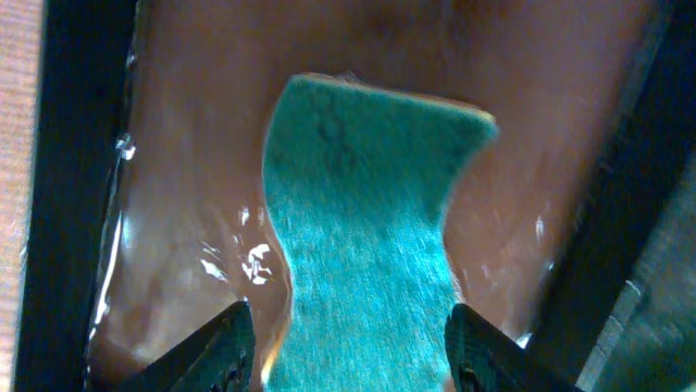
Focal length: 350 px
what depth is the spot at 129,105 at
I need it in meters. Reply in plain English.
The camera is separated from the spot at 129,105 by 0.125 m.
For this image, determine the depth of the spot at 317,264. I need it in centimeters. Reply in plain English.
The spot at 317,264 has a depth from the camera of 14.1 cm.
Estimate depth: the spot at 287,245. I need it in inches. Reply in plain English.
The camera is separated from the spot at 287,245 by 5.5 in.
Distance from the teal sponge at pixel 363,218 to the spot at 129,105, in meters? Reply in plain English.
The actual distance between the spot at 129,105 and the teal sponge at pixel 363,218 is close to 0.094 m.
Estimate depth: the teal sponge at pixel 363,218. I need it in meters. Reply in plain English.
The distance from the camera to the teal sponge at pixel 363,218 is 0.138 m.
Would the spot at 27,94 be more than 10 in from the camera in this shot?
No.
